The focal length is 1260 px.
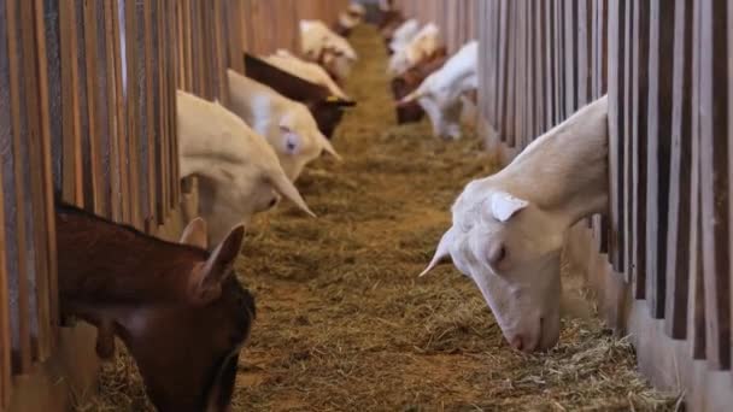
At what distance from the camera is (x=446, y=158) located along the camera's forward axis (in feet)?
36.1

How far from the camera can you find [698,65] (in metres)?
3.82

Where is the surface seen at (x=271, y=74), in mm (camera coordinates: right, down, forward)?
(-771, -1075, 10234)

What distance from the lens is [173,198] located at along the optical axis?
6.74 m

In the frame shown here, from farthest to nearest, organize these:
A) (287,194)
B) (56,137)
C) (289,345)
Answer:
(287,194) → (289,345) → (56,137)

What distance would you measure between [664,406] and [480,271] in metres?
0.97

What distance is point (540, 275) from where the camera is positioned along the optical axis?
4945 mm

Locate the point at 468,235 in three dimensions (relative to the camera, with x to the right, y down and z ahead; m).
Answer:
(0.40, 0.12, 4.98)

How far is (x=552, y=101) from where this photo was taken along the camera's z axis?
277 inches

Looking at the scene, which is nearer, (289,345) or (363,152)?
(289,345)

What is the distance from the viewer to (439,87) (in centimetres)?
1227

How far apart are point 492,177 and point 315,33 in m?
12.3

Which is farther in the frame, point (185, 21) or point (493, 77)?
point (493, 77)

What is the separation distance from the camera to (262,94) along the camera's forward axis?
907 centimetres

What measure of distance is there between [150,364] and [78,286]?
38 cm

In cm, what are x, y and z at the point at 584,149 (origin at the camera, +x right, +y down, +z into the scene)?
(90, -23, 519)

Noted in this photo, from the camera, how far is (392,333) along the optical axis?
18.9 ft

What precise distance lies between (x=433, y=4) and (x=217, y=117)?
37.1 feet

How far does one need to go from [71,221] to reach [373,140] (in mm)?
8400

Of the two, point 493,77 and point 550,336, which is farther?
point 493,77

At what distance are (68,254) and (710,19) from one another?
219 cm

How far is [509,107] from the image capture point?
918 centimetres

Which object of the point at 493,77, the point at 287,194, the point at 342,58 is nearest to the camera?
the point at 287,194
